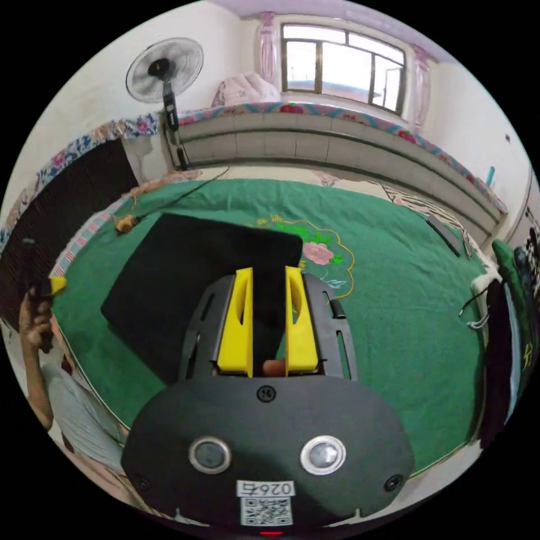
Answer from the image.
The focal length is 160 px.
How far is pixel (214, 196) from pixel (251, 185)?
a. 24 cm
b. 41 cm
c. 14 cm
c

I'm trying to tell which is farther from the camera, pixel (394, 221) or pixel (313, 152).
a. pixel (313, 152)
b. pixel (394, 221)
a

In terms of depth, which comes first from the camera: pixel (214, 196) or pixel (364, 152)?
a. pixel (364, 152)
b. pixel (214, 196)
b

